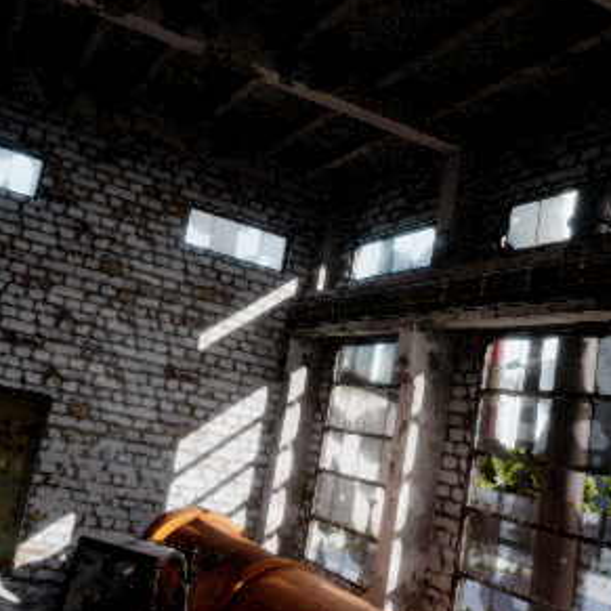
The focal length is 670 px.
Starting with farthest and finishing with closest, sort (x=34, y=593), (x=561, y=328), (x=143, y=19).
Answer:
1. (x=34, y=593)
2. (x=561, y=328)
3. (x=143, y=19)

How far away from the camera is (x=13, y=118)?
45.1 feet

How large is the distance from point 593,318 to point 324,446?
7.47 m

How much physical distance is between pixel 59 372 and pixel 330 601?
796 cm

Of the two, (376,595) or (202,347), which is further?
(202,347)

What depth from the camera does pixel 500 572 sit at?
37.0 m

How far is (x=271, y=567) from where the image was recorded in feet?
32.6

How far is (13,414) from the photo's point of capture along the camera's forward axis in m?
13.9

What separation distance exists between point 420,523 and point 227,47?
9032mm

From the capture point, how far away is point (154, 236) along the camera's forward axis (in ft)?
50.3

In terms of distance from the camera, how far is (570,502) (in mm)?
12184

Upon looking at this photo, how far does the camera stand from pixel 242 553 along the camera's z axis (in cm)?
1061

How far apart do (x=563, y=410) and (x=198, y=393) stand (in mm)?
7429

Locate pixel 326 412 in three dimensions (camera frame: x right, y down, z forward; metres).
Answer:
(0.35, 2.55, 16.45)

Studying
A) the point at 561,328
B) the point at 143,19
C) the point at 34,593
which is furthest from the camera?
the point at 34,593

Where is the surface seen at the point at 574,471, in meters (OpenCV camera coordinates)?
(3.83, 2.47, 11.10)

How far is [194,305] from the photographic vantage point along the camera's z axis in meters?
15.7

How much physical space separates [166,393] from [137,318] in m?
1.88

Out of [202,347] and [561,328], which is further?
[202,347]

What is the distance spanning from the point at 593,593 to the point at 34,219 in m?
35.0

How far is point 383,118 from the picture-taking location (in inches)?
516

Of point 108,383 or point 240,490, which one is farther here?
point 240,490

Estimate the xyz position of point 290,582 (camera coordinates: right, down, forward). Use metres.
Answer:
(-0.27, 3.79, 9.35)
